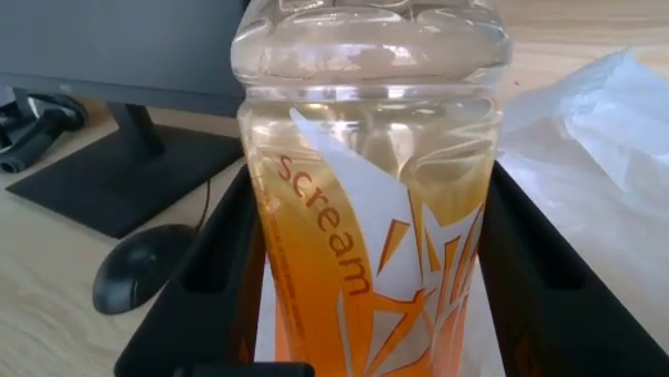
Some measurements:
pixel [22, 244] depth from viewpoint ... 36.6cm
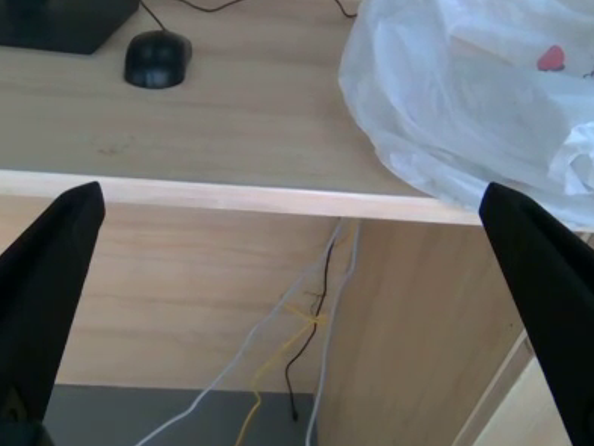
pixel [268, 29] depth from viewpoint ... 54.4cm
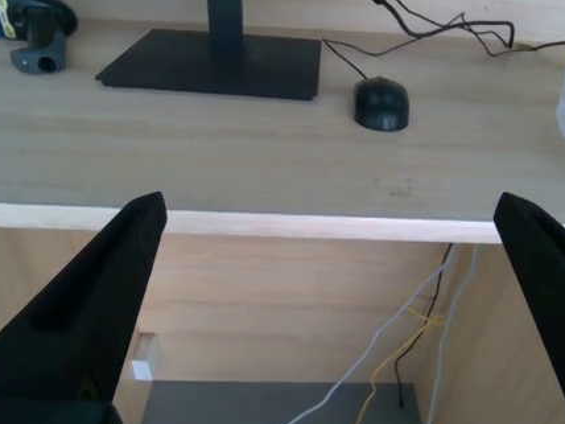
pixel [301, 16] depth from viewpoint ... 66.5cm
